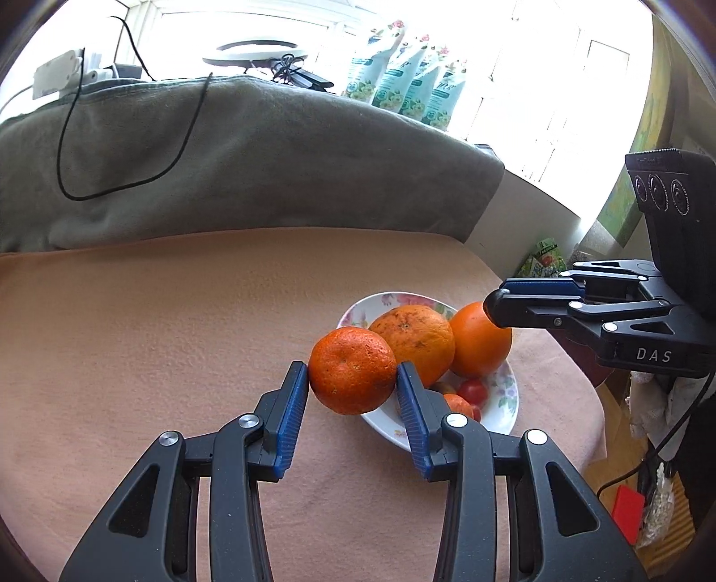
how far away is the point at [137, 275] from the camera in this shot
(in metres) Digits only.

0.224

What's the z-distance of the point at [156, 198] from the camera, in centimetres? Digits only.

22.0

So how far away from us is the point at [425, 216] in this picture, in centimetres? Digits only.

43.5

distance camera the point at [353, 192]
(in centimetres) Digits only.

34.5

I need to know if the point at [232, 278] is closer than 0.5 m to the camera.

Yes

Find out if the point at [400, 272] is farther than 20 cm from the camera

Yes

